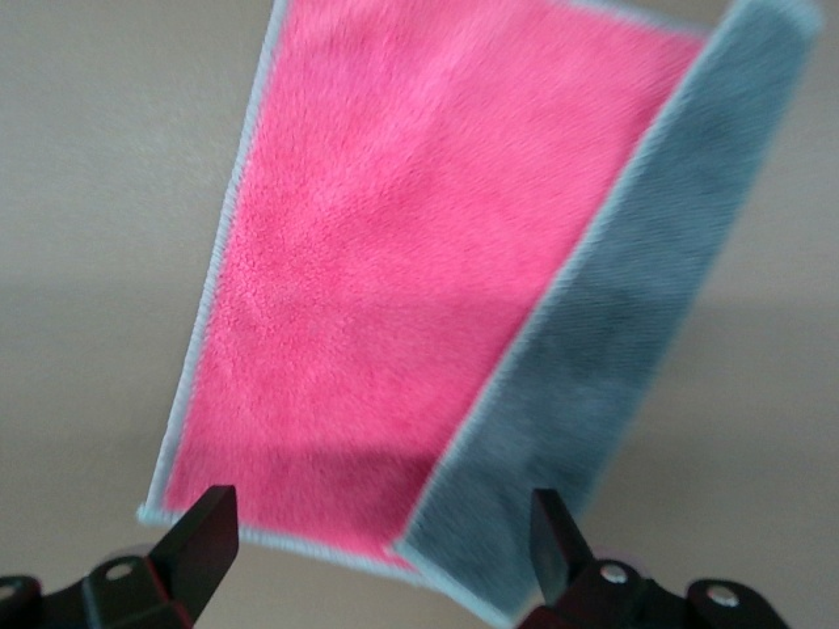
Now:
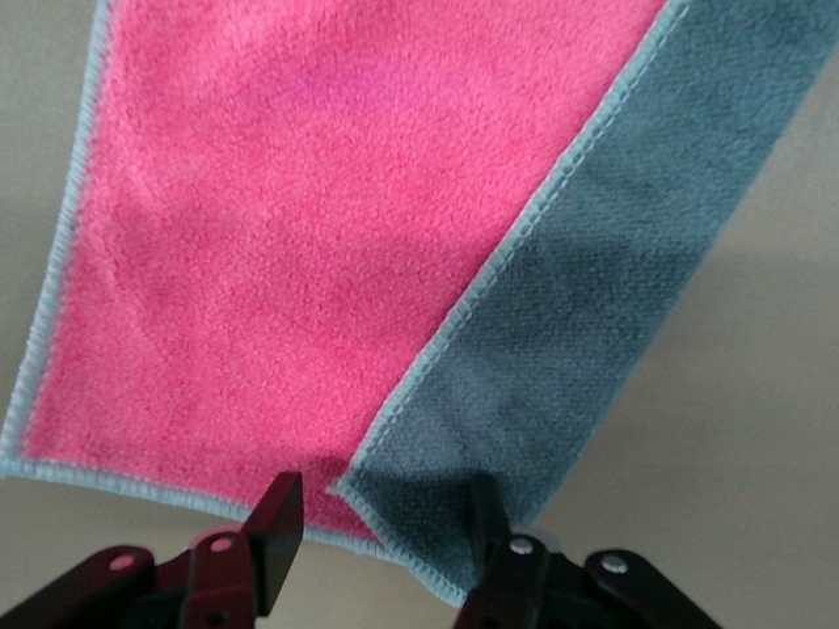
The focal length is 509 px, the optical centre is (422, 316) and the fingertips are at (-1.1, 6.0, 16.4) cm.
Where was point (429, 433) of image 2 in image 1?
[474, 490]
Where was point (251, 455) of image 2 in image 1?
[329, 504]
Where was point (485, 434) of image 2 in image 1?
[519, 486]
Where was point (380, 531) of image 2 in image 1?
[433, 573]
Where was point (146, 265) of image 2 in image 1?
[254, 362]
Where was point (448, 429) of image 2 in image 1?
[489, 484]
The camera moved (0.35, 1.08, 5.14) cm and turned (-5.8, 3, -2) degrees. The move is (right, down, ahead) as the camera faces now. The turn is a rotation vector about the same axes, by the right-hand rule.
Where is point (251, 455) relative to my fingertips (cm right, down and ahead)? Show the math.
Match in image 1: (329, 504)
Lens distortion: small
With the camera's turn undone = (329, 504) rotated by (5.8, -3, 2) degrees = (299, 445)
Disparity in x = 299 - 251 = 48 px
Pixels from centre = 299 - 422 = -123 px
Depth = (focal length × move right - pixels from centre × move ahead) / disparity = (509 × 0.35 - (-123) × 5.14) / 48 = (178.15 - (-632.22)) / 48 = 810.37 / 48 = 16.9 cm
Right of the camera = (x - centre x) × depth / focal length = (251 - 422) × 16.9 / 509 = -5.7 cm
Down from the camera = (y - centre y) × depth / focal length = (455 - 316) × 16.9 / 509 = 4.6 cm
Offset = (right, down, depth) - fingertips = (-5.7, 4.6, 16.9) - (-1.1, 6.0, 16.4) = (-4.6, -1.4, 0.5) cm
Between the fingers? maybe
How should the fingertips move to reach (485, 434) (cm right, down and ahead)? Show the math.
Match in image 1: (519, 486)
Lens distortion: small
With the camera's turn undone = (519, 486) rotated by (5.8, -3, 2) degrees = (484, 432)
Disparity in y = 432 - 434 = -2 px, too small to triangulate
Depth ≈ 15.9 cm
Right of the camera = (x - centre x) × depth / focal length = (485 - 422) × 15.9 / 509 = 2.0 cm
Down from the camera = (y - centre y) × depth / focal length = (434 - 316) × 15.9 / 509 = 3.7 cm
Offset = (right, down, depth) - fingertips = (2.0, 3.7, 15.9) - (-1.1, 6.0, 16.4) = (3.1, -2.3, -0.5) cm
Between the fingers? no
